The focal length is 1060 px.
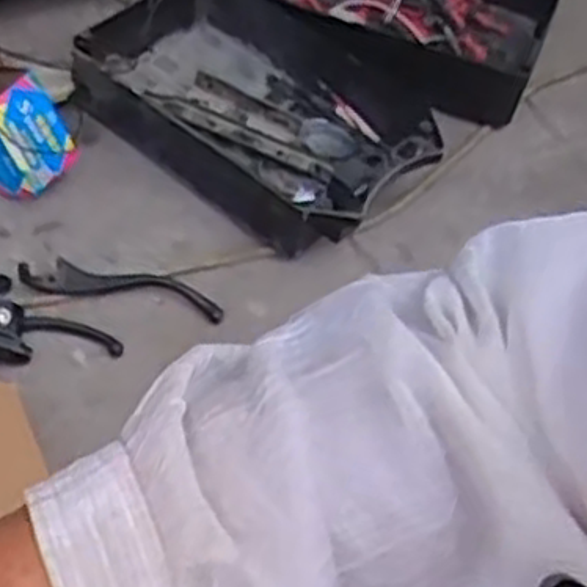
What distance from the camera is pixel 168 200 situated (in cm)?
110.5

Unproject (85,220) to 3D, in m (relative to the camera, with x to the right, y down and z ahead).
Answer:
(-0.212, -0.075, 1.068)

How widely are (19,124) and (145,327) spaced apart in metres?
0.23

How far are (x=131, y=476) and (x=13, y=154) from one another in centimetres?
77.0

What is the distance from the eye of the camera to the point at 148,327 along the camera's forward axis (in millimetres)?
997

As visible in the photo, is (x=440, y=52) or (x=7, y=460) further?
(x=440, y=52)

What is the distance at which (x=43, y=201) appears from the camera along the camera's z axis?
107.4 centimetres

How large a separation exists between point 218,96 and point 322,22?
0.14m

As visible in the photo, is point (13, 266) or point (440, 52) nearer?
point (13, 266)

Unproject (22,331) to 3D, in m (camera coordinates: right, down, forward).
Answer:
(-0.246, 0.035, 0.947)

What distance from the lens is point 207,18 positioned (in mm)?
1243

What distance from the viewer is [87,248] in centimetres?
103.9

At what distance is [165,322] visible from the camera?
3.290 ft

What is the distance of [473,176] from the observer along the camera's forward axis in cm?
121.9

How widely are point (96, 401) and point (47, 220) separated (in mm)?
215

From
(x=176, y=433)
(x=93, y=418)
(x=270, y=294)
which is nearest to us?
(x=176, y=433)

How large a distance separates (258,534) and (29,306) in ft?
2.40

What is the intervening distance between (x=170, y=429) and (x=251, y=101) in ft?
3.05

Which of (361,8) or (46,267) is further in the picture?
(361,8)

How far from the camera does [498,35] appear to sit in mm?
1350

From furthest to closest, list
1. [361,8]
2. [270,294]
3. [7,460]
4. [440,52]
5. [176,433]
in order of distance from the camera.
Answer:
[361,8] → [440,52] → [270,294] → [7,460] → [176,433]

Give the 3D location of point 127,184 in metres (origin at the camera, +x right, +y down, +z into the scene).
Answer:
(-0.176, -0.116, 1.114)

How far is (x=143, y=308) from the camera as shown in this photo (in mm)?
1001
